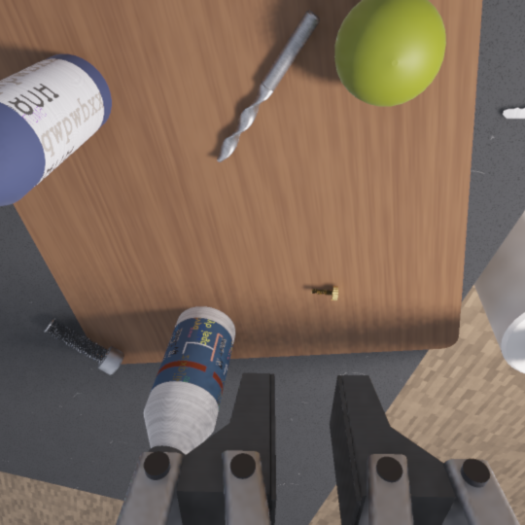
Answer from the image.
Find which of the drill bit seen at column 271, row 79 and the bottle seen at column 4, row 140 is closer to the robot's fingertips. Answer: The bottle
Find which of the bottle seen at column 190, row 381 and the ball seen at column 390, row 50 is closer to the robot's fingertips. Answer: The ball
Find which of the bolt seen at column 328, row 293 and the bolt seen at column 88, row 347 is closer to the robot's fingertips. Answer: The bolt seen at column 328, row 293
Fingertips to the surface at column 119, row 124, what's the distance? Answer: 283 millimeters
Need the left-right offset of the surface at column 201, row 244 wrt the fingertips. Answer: Left: 62 millimeters
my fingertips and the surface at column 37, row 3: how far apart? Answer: 307 millimeters
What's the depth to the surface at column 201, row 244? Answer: 386 millimeters
